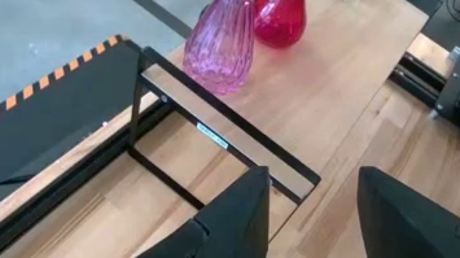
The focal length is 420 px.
fingertips to the pink vase at (219, 43), forward component along the gripper's axis only, in centimeters?
29.4
what in-plane offset gets the end effector aligned with the red vase at (280, 3) in the wrist cam view
Give it in centimeters.
left: 1.2 and up: 1.1
Left of the end effector or right of it, where's the pink vase at (219, 43)?
left
Given the gripper's current pointing direction, how far ahead of the fingertips is the red vase at (280, 3), in centimeters?
37.4
